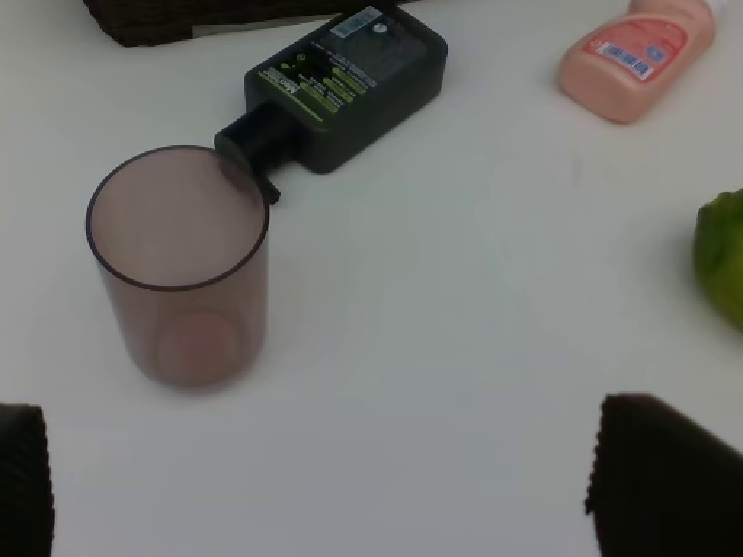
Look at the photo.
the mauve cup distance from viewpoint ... 39.2 cm.
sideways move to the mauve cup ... 5.4 cm to the left.
